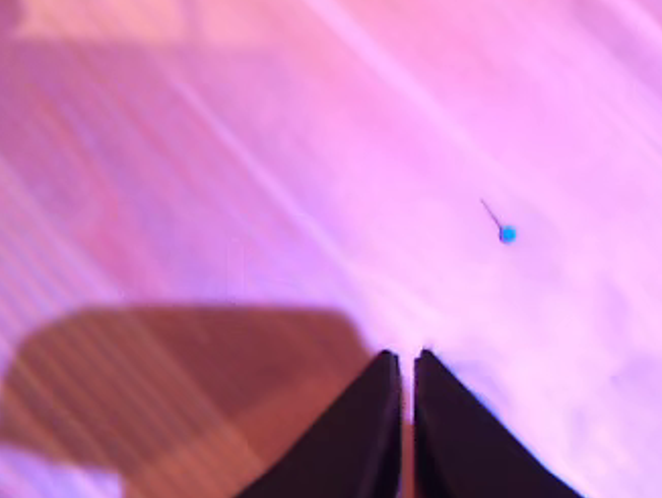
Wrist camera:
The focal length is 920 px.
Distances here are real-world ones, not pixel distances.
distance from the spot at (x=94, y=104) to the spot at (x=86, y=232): 34 mm.
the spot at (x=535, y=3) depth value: 248 mm.
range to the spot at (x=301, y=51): 245 mm.
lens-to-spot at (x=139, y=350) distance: 227 mm.
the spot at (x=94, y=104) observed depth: 242 mm.
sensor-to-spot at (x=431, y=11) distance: 248 mm.
